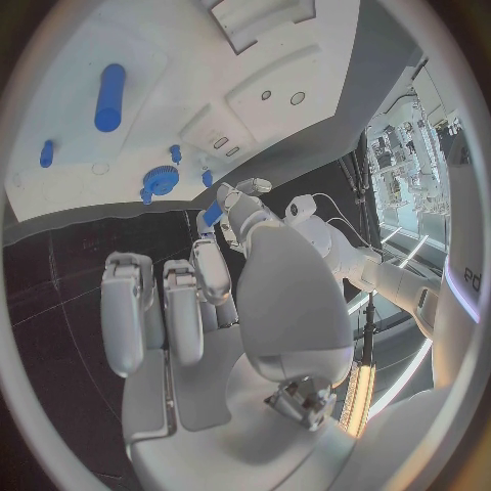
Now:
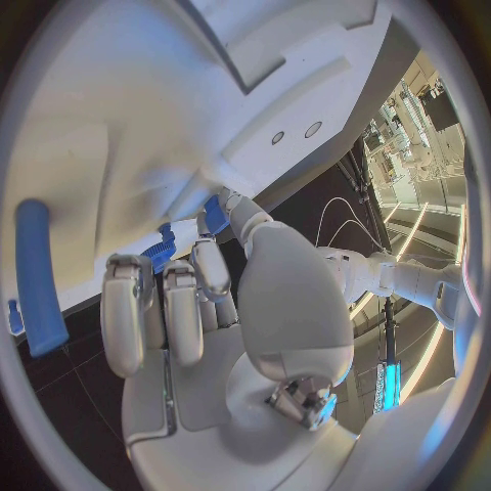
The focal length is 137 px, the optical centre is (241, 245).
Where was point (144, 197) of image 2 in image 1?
[169, 111]
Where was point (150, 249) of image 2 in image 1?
[159, 168]
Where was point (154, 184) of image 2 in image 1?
[178, 103]
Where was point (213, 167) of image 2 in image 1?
[217, 106]
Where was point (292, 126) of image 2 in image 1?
[277, 89]
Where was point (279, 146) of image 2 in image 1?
[268, 104]
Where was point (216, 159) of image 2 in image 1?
[220, 100]
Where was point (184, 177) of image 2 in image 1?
[197, 106]
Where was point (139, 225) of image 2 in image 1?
[158, 135]
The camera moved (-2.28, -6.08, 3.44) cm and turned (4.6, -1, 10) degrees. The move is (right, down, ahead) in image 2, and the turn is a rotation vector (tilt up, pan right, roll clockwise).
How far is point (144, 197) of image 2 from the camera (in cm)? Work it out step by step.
In image 1: (169, 111)
Lens distortion: too large to triangulate
Depth by eye ≈ 7.9 cm
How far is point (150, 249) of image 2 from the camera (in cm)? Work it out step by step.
In image 1: (159, 168)
Lens distortion: too large to triangulate
Depth by eye ≈ 15.1 cm
